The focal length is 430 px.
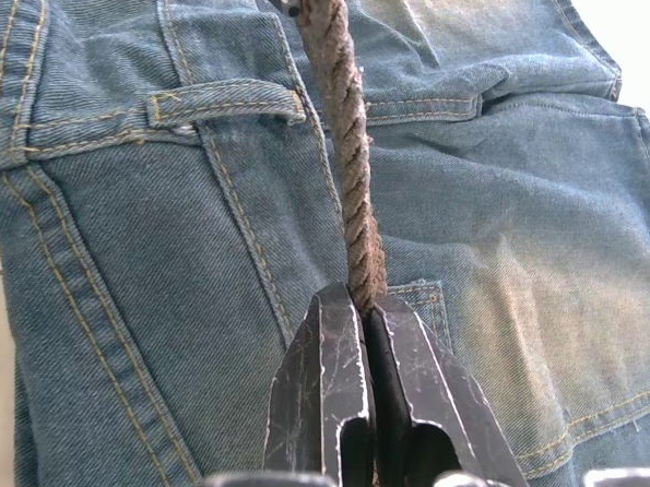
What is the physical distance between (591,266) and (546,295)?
1.69 inches

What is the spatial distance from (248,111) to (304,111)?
0.90 inches

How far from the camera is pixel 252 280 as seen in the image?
0.145 m

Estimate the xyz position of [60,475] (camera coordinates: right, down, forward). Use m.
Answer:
(-0.073, 0.064, 0.117)

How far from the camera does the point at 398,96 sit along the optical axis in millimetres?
211

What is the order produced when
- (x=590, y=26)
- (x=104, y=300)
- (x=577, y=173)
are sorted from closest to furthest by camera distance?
(x=104, y=300) → (x=577, y=173) → (x=590, y=26)

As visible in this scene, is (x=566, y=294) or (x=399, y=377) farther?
(x=566, y=294)

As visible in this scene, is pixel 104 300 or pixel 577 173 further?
pixel 577 173

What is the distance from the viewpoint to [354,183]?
8.6cm

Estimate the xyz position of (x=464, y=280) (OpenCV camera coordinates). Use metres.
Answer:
(0.066, 0.018, 0.202)

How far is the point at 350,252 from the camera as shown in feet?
0.292

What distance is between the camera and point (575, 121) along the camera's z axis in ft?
0.907

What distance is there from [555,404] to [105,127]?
0.729 feet

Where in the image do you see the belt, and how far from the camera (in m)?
[349,173], 0.086 m

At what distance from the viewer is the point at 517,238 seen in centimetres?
22.3

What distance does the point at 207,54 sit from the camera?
0.158 m

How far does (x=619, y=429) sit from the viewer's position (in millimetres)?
216

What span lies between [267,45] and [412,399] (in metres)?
0.148
